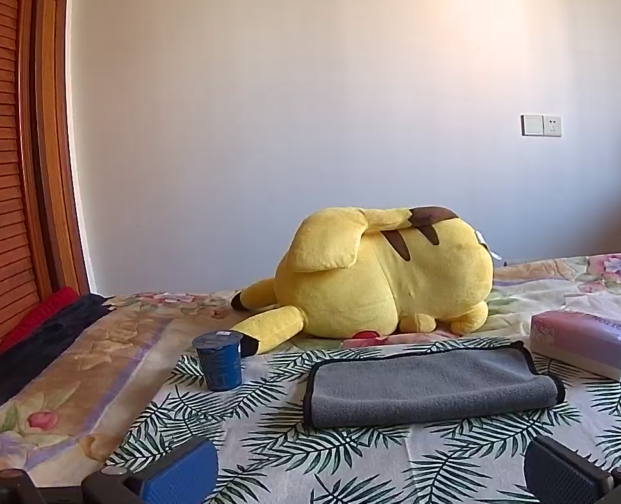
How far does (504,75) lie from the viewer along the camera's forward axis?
1.66m

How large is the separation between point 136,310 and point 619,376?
2.918 ft

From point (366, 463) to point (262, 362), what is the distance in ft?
0.96

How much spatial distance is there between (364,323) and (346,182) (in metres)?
1.09

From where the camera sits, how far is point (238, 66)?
5.737 feet

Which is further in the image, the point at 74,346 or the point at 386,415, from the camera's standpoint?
the point at 74,346

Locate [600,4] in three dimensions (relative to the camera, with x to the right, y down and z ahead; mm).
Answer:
(1147, -1116, 1546)

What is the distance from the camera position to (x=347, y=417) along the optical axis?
0.47 m

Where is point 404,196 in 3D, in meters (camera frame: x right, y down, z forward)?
(0.349, -0.216, 1.785)

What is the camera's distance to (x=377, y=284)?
783 mm

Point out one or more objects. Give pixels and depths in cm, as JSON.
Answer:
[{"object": "leaf-print cloth", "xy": [370, 483], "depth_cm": 37.9}, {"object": "grey towel", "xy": [428, 393], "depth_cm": 51.5}]

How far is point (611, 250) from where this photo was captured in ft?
5.65

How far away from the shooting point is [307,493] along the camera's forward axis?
1.232 feet

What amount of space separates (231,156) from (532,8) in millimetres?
1334

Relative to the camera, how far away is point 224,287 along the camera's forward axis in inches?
75.49

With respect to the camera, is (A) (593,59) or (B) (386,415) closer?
(B) (386,415)

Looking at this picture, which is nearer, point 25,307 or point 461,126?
point 25,307

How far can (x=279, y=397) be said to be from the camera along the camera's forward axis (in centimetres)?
56.9
